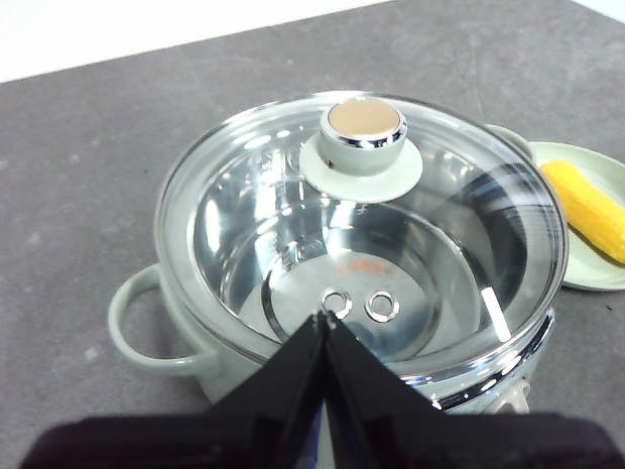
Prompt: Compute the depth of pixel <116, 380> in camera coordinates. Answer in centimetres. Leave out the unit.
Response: 34.8

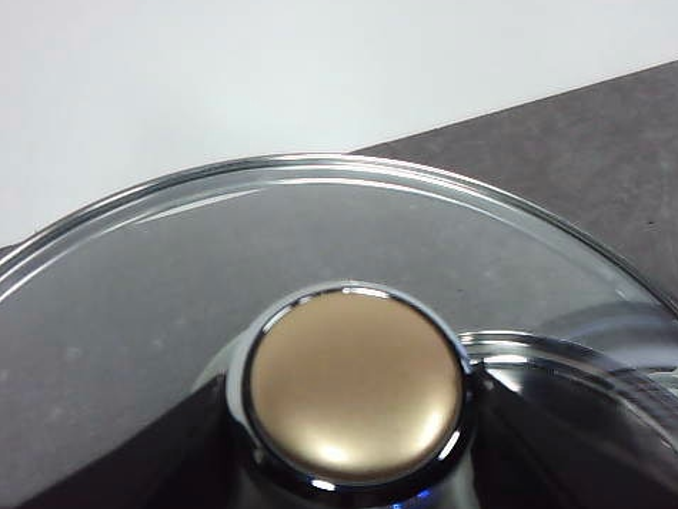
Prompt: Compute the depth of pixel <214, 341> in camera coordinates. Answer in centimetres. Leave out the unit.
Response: 18.0

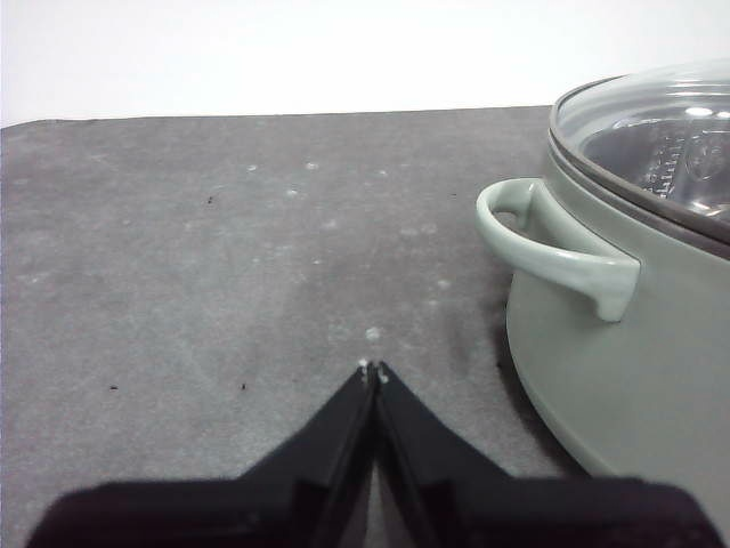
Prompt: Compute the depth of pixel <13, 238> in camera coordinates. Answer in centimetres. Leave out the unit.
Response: 44.3

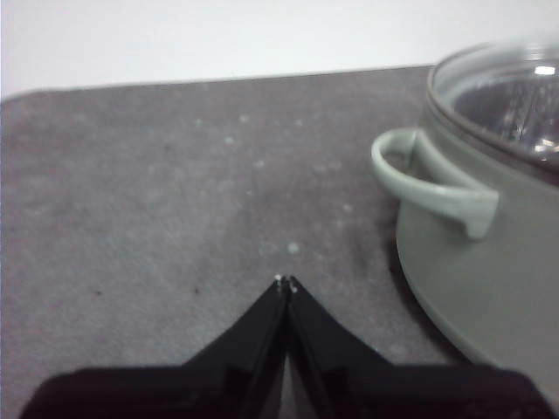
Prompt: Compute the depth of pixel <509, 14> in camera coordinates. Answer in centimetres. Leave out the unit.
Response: 68.3

